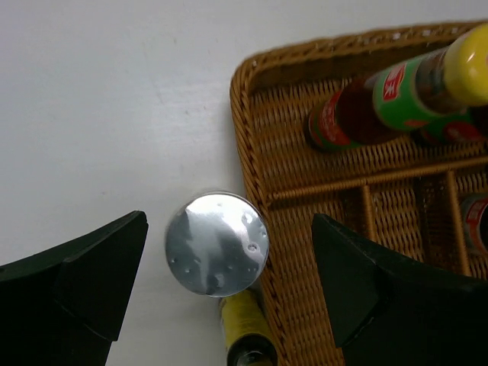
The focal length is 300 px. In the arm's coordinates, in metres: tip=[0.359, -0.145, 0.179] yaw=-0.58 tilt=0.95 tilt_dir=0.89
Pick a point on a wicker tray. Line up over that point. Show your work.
Wicker tray: pixel (395, 191)
Going straight down, the gripper lands at: (225, 218)
Gap right in the picture ≈ 0.197 m
Gap up in the picture ≈ 0.021 m
Picture right, in the arm's axes = (cos(yaw), sin(yaw)) = (cos(-0.58), sin(-0.58)) = (0.836, -0.548)
Picture up, in the arm's axes = (-sin(yaw), cos(yaw)) = (0.548, 0.836)
Move = gap right × picture right + gap up × picture up = 0.197 × (0.836, -0.548) + 0.021 × (0.548, 0.836) = (0.176, -0.090) m
Target = tip + move = (0.359, -0.145) + (0.176, -0.090) = (0.535, -0.235) m
Distance to move = √(0.176² + (-0.090)²) = 0.198 m
Lined up to begin with (within 0.02 m)? 0.198 ≥ 0.02, so no
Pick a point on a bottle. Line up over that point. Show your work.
Bottle: pixel (429, 87)
Going straight down, the gripper lands at: (225, 218)
Gap right in the picture ≈ 0.098 m
Gap up in the picture ≈ 0.066 m
Picture right, in the arm's axes = (cos(yaw), sin(yaw)) = (cos(-0.58), sin(-0.58)) = (0.836, -0.548)
Picture up, in the arm's axes = (-sin(yaw), cos(yaw)) = (0.548, 0.836)
Move = gap right × picture right + gap up × picture up = 0.098 × (0.836, -0.548) + 0.066 × (0.548, 0.836) = (0.118, 0.001) m
Target = tip + move = (0.359, -0.145) + (0.118, 0.001) = (0.477, -0.144) m
Distance to move = √(0.118² + 0.001²) = 0.118 m
Lined up to begin with (within 0.02 m)? 0.118 ≥ 0.02, so no
